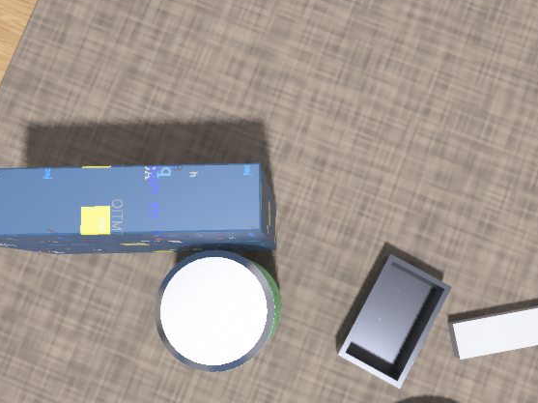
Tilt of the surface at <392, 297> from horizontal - 0°
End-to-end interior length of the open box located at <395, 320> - 0.066 m
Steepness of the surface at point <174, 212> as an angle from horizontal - 0°
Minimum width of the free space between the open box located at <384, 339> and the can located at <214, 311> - 0.043 m
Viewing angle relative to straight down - 7°
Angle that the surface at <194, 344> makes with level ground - 0°
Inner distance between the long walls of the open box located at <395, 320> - 0.038 m
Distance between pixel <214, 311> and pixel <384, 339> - 0.159 m
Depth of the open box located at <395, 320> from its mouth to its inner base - 0.035 m
